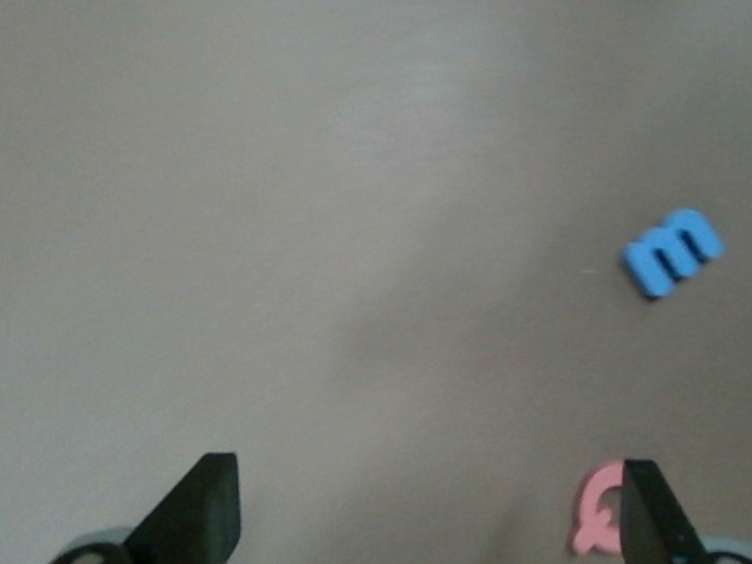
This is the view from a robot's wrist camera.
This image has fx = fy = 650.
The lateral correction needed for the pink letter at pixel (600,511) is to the right.
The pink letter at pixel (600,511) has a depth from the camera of 24.6 centimeters.
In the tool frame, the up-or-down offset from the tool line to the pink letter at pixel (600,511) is 4.6 centimeters down.
